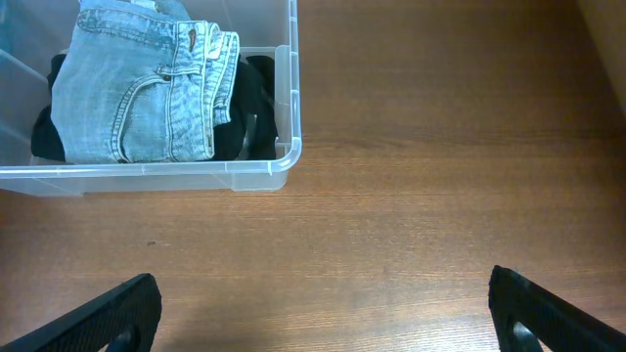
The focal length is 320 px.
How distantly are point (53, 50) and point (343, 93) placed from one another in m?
0.44

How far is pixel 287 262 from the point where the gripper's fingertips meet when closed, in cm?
32.8

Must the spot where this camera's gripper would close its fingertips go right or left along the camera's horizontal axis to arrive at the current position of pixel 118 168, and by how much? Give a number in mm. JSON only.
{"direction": "left", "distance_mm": 184}

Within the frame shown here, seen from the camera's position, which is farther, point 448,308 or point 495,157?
point 495,157

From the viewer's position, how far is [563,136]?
1.623 feet

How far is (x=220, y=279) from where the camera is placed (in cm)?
40.1

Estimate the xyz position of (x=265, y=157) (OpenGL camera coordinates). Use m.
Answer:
(-0.056, 0.021, -0.398)

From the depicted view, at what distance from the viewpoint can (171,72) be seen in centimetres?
36.3

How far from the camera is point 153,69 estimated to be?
0.36 metres

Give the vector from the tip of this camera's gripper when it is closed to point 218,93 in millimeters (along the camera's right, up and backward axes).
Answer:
(-106, 129, -271)

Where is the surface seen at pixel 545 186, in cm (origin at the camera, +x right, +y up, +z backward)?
(34.7, -1.7, -46.4)

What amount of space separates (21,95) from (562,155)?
2.542 ft

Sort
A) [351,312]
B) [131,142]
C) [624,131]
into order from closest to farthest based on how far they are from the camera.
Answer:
1. [131,142]
2. [351,312]
3. [624,131]

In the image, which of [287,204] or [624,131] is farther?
[624,131]

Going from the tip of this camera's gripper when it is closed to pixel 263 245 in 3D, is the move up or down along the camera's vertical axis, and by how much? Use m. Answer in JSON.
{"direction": "down", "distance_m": 0.059}

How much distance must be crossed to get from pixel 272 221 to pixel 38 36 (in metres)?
0.42

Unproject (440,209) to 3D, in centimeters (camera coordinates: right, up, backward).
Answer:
(18.3, -4.9, -44.5)

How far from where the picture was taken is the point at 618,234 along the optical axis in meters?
0.45

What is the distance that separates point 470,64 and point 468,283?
1.173 ft

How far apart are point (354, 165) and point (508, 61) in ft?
1.11

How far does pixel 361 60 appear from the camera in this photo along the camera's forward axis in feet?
1.73

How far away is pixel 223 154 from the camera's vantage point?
1.213ft

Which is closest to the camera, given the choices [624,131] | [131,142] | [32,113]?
[131,142]

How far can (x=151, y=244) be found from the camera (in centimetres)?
41.1

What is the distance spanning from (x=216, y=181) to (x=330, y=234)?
16.3cm

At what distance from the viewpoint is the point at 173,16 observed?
0.40m

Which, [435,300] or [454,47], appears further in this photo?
[454,47]
